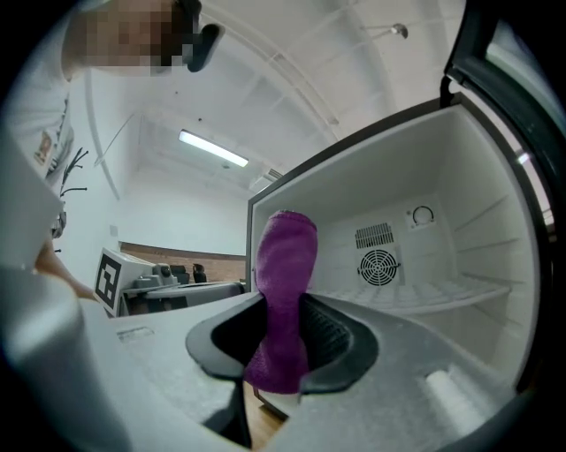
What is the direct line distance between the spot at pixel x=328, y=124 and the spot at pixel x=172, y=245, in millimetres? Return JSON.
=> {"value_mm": 4124}
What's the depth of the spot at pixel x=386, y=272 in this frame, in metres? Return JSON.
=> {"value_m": 0.246}
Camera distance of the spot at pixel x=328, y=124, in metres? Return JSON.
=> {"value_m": 2.120}
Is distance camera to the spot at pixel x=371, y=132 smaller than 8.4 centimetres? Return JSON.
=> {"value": false}
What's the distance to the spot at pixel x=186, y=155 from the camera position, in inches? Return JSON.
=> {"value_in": 92.9}
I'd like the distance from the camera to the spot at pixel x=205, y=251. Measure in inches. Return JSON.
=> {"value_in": 116.5}
